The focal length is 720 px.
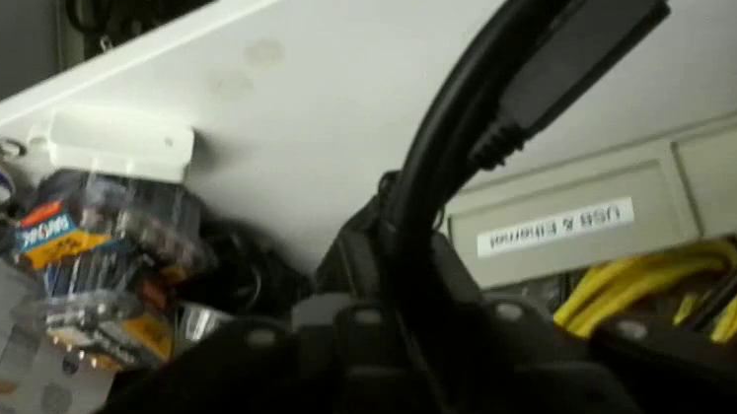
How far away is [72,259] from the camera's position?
380 millimetres

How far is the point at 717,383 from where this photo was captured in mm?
112

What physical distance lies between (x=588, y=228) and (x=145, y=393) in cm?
28.7

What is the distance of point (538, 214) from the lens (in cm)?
36.5

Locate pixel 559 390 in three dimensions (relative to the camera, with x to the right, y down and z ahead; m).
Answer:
(0.026, 0.025, 0.101)

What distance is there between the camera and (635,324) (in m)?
0.13

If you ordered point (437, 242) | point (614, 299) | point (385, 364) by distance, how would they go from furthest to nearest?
point (614, 299), point (437, 242), point (385, 364)

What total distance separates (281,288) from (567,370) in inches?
14.07

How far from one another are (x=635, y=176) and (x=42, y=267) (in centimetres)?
31.4

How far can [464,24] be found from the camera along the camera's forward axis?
33.7cm

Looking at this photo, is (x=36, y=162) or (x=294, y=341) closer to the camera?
(x=294, y=341)

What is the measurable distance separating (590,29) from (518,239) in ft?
0.81

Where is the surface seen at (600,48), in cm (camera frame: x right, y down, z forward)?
(3.7, -2.5, 12.3)

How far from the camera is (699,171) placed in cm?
34.9

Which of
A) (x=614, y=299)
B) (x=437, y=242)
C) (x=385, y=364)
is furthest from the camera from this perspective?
(x=614, y=299)

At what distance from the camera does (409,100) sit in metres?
0.37

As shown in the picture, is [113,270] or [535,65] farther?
[113,270]

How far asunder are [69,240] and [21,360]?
0.08 meters

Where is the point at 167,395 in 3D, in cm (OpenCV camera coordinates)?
(-2.8, 2.7, 9.9)

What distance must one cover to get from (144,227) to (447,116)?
284 millimetres

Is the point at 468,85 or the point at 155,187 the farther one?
the point at 155,187

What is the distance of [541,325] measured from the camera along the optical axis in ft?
0.42

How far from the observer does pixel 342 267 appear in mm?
157
